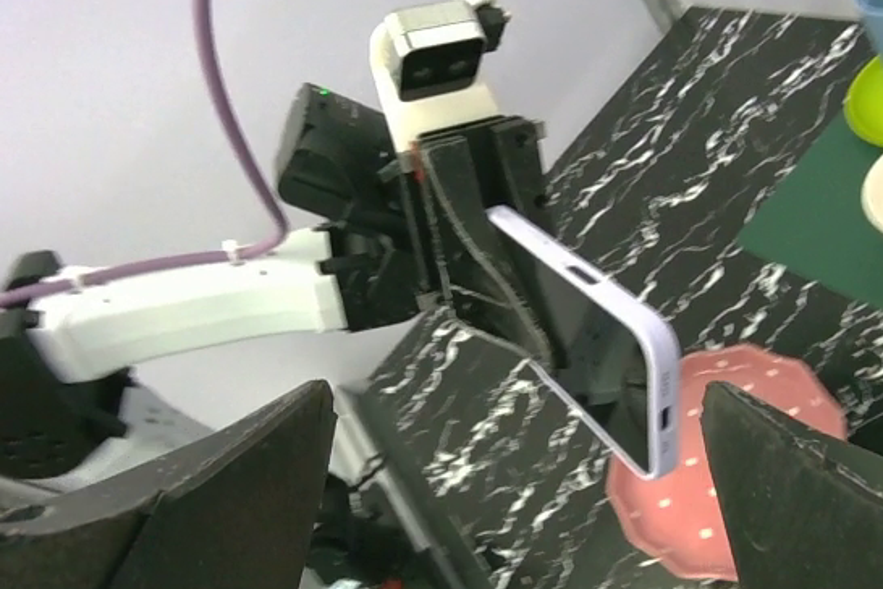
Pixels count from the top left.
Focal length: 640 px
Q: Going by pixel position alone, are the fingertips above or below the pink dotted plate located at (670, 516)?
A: Above.
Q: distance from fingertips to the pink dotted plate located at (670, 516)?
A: 42.0 centimetres.
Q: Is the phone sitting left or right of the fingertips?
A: Right.
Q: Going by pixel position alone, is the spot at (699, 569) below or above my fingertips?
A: Below.
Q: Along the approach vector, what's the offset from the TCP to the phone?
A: 5.9 centimetres.
